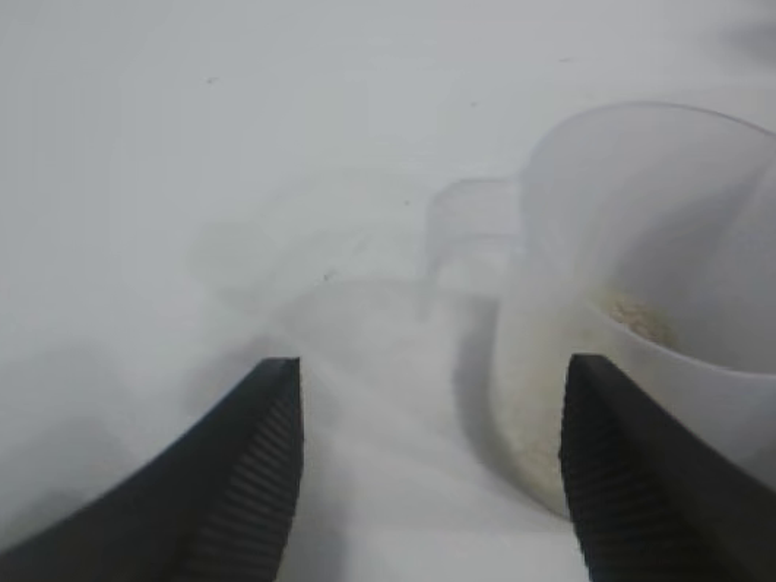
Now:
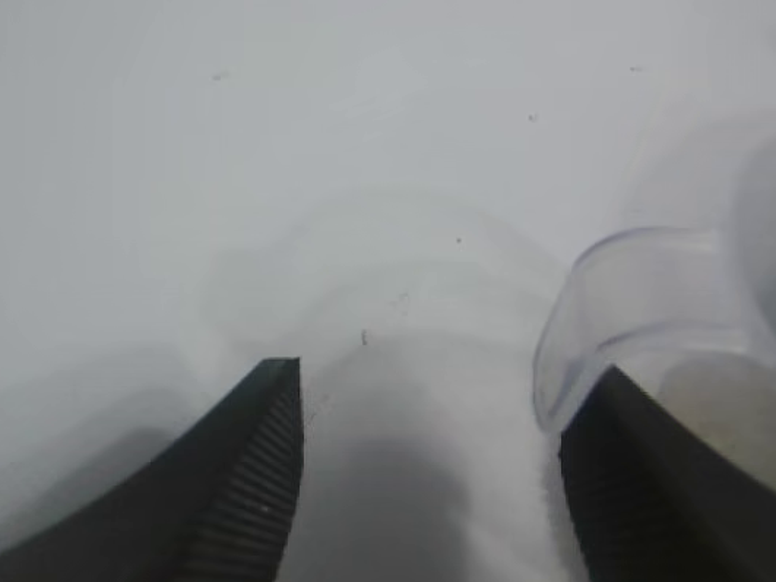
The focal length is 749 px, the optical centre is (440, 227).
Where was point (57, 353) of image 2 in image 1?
[92, 299]
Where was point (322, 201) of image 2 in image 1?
[296, 181]
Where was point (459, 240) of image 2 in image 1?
[407, 208]
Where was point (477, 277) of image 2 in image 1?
[420, 236]
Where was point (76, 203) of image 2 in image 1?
[101, 188]
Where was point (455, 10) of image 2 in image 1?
[415, 18]
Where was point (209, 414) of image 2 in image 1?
on the gripper
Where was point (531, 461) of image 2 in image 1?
[455, 371]
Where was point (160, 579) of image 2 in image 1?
on the gripper
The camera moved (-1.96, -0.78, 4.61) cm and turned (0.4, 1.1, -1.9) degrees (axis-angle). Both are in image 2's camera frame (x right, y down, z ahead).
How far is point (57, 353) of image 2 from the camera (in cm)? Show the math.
In image 1: (92, 299)
Lens distortion: small
With the camera's turn undone = (92, 299) rotated by (-0.4, -1.1, 1.9) degrees = (72, 293)
Parallax in y = 293 - 353 = -60 px
Pixels from centre = 293 - 227 = 66 px
Depth = (focal length * move down - pixels from centre * move ahead) / parallax = (749 * (-0.78) - 66 * 4.61) / (-60) = (-584.22 - 304.26) / (-60) = -888.48 / (-60) = 14.8 cm
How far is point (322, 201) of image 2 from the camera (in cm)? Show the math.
In image 1: (296, 181)
Lens distortion: small
With the camera's turn undone = (296, 181) rotated by (-0.4, -1.1, 1.9) degrees = (283, 181)
Parallax in x = 283 - 322 = -39 px
Pixels from centre = 283 - 440 = -157 px
Depth = (focal length * move right - pixels from centre * move ahead) / parallax = (749 * (-1.96) - (-157) * 4.61) / (-39) = (-1468.04 - (-723.77)) / (-39) = -744.27 / (-39) = 19.1 cm
